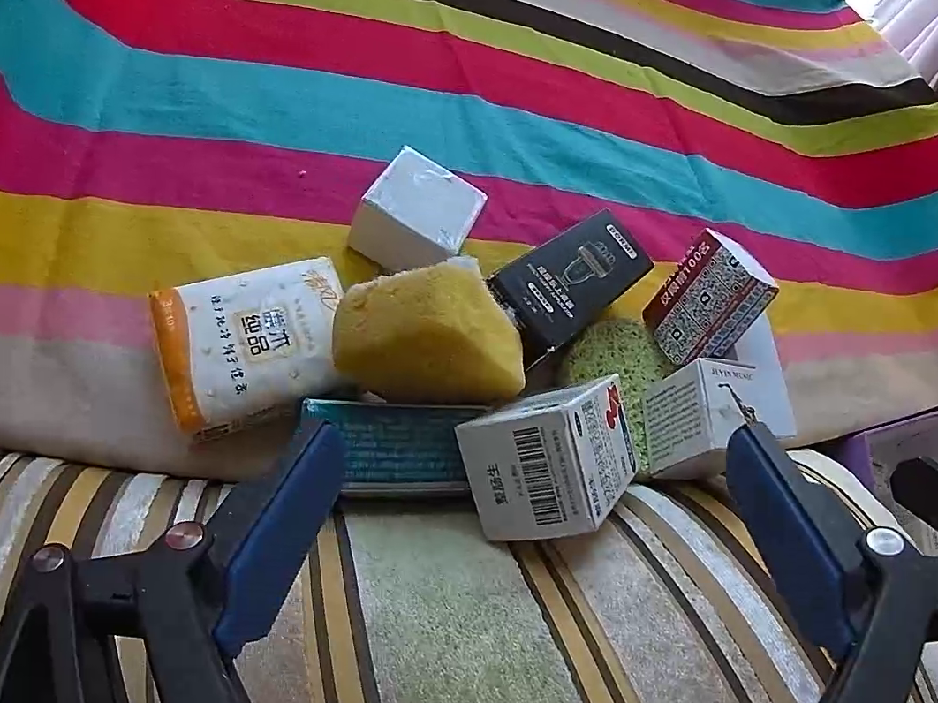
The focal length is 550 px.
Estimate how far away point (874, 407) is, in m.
0.365
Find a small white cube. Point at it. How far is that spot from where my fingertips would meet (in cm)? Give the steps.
Where the fingertips would meet: at (531, 417), depth ≈ 13.1 cm
Small white cube: at (415, 217), depth ≈ 21.6 cm
Forward = object depth − fingertip depth = 21.6 − 13.1 = 8.5 cm
Right of the fingertips ≈ -4.7 cm
Down from the fingertips ≈ -5.8 cm
Distance = √(forward² + right² + down²) = √(8.5² + (-4.7)² + (-5.8)²) = 11.3 cm
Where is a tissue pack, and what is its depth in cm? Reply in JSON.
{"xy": [243, 345], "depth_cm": 16.3}
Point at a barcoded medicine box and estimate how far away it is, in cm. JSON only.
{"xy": [543, 460], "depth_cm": 15.5}
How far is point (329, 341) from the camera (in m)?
0.180
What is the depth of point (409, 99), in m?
0.301
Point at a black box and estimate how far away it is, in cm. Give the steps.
Location: (570, 283)
Edge pixels: (542, 243), (594, 322)
Apparent span = √((594 − 542)² + (322 − 243)²) = 95 px
Physical span ≈ 4.0 cm
Depth = focal length × physical span / apparent span = 550 × 4.0 / 95 = 23.2 cm
